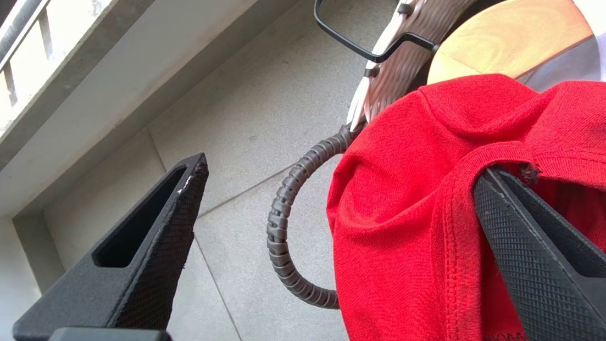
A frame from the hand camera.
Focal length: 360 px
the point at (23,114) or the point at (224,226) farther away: the point at (224,226)
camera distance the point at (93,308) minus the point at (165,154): -0.734 metres
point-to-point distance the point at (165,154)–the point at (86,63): 0.322 metres
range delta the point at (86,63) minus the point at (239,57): -0.176 metres
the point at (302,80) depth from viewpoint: 0.626 metres
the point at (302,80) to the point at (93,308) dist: 0.588 metres
